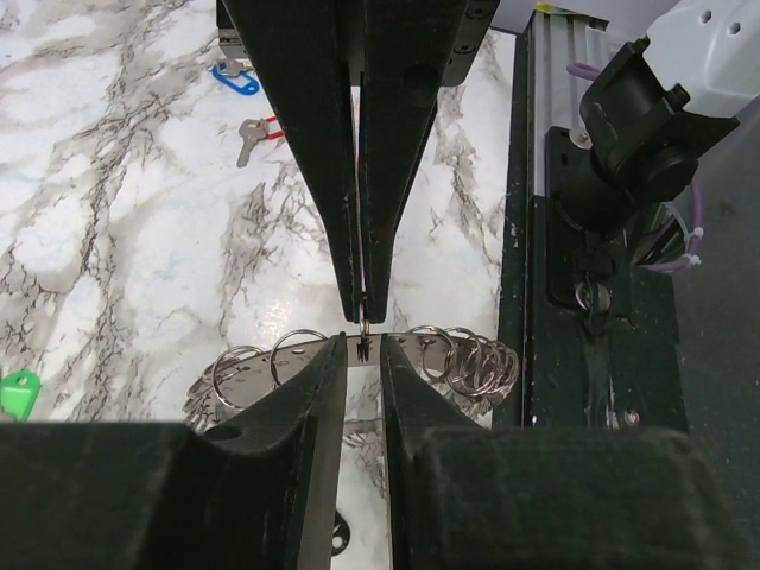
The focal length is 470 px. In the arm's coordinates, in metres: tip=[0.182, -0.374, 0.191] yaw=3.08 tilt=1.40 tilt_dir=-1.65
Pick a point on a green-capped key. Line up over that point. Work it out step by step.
Green-capped key: at (19, 386)
Spot straight below the gripper: (334, 452)
Offset right in the image ≈ -0.194 m
Offset up in the image ≈ 0.031 m
Image right, in the arm's axes = (cos(yaw), sin(yaw)) = (cos(3.08), sin(3.08)) = (-0.998, 0.062)
Image up, in the arm's axes = (-sin(yaw), cos(yaw)) = (-0.062, -0.998)
Move = offset right · image right + offset up · image up = -0.194 · (-0.998, 0.062) + 0.031 · (-0.062, -0.998) = (0.192, -0.043) m
New position = tip + move = (0.182, -0.374) + (0.192, -0.043) = (0.374, -0.417) m
Distance to move = √(0.192² + (-0.043)²) = 0.197 m
Already lined up (within 0.02 m)? 0.197 ≥ 0.02, so no
